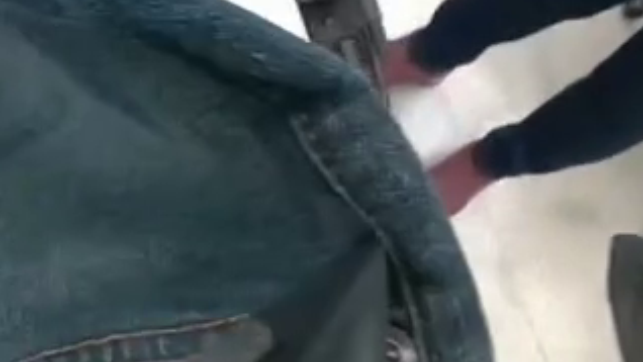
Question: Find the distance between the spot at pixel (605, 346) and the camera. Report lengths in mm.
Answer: 1269 mm

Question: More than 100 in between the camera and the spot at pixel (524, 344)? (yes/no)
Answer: no

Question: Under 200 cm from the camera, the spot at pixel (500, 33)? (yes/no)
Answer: yes

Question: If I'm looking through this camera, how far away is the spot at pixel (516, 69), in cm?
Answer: 131.5 cm

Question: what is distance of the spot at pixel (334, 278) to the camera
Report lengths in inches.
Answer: 3.5 in

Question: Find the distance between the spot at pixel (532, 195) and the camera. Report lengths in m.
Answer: 1.283 m

